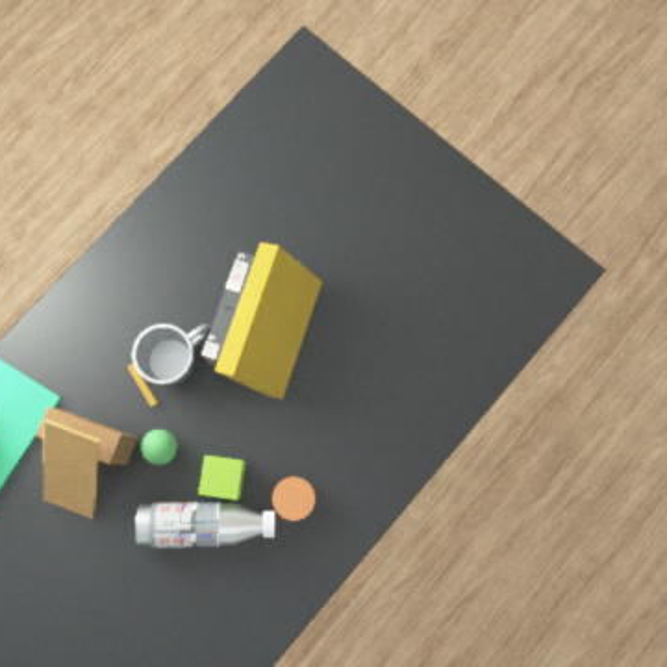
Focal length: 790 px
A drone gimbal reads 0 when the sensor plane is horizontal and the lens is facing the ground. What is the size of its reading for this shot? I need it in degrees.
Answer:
10°
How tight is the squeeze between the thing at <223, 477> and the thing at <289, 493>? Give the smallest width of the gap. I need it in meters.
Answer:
0.04m
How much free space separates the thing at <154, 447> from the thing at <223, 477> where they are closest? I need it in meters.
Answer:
0.04m
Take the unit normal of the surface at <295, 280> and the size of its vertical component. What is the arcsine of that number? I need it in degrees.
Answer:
29°
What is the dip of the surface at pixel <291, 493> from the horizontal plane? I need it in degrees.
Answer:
0°
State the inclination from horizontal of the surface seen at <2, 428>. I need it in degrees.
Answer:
0°
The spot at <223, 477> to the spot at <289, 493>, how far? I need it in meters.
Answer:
0.08m
